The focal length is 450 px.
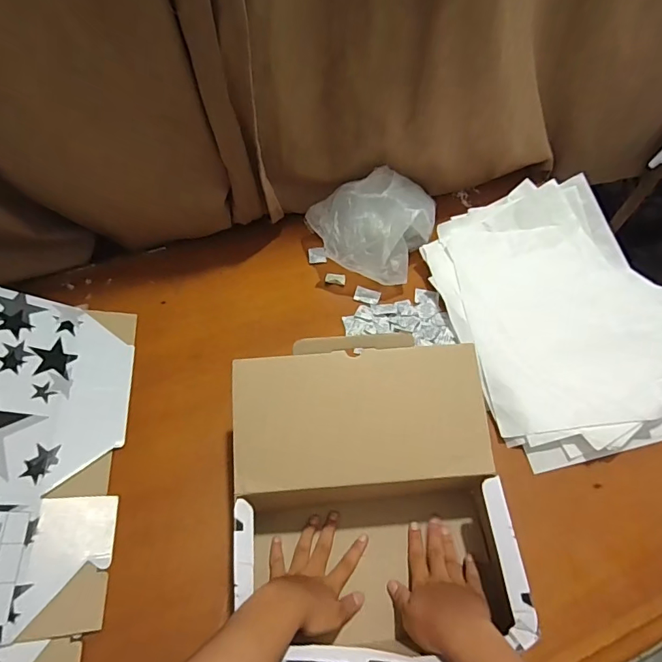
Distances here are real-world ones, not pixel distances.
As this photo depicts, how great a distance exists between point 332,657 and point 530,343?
48.6cm

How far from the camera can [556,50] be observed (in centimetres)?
69.6

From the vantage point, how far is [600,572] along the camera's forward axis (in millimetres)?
522

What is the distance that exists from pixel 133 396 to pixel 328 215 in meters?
0.402

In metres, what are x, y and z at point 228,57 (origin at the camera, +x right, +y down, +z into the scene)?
(-0.113, -0.301, 0.496)

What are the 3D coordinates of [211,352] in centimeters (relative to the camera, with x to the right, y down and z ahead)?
(-18.0, 3.3, 67.7)

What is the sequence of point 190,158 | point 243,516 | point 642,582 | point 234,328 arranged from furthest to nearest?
point 234,328 → point 190,158 → point 642,582 → point 243,516

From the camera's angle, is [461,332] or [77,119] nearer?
[77,119]

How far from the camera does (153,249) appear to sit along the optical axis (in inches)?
30.99

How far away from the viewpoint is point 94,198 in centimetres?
65.8

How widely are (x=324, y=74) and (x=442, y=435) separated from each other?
0.488 meters

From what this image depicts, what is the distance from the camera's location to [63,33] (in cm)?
46.0

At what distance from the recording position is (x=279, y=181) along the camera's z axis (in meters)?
0.726

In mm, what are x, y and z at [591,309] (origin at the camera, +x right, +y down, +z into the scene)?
(405, -33, 700)

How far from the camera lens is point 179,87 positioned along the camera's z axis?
0.548 meters

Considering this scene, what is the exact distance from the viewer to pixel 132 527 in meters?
0.546

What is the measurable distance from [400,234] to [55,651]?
25.84 inches

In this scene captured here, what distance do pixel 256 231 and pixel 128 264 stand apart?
229 mm

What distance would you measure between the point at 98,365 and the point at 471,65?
65.6cm

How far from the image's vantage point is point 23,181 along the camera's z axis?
603mm

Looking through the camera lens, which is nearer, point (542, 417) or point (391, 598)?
point (391, 598)

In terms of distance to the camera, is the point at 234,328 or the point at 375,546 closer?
the point at 375,546

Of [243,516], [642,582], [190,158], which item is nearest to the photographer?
[243,516]
